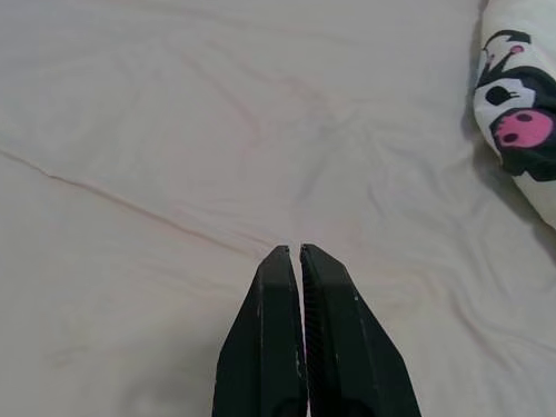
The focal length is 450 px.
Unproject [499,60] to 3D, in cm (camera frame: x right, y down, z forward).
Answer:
(20.2, -13.5, 42.5)

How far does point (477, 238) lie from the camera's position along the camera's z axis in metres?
0.38

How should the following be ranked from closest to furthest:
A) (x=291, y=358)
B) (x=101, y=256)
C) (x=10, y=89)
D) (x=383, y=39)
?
1. (x=291, y=358)
2. (x=101, y=256)
3. (x=10, y=89)
4. (x=383, y=39)

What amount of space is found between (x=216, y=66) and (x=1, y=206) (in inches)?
9.59

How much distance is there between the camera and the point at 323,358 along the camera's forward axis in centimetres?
7.6

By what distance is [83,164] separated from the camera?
388 mm

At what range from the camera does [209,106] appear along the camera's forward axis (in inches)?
17.20

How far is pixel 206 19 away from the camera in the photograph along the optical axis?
509mm

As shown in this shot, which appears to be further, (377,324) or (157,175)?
(157,175)

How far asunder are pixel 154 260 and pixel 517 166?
29.4 centimetres

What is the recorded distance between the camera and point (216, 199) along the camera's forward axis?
381mm

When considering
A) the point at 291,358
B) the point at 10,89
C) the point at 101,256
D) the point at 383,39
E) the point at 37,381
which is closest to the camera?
the point at 291,358

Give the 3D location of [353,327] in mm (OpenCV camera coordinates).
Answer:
(12, 20, 77)

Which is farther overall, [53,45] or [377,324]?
[53,45]

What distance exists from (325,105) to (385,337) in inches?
15.44

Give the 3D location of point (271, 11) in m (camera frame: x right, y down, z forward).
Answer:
(-0.008, -0.228, 0.525)

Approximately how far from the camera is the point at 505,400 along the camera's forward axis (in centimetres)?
31.0

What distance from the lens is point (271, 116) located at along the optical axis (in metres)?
0.44

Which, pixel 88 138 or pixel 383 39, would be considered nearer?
pixel 88 138

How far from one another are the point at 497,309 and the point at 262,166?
21.6 centimetres

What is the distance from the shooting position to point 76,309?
1.052 feet
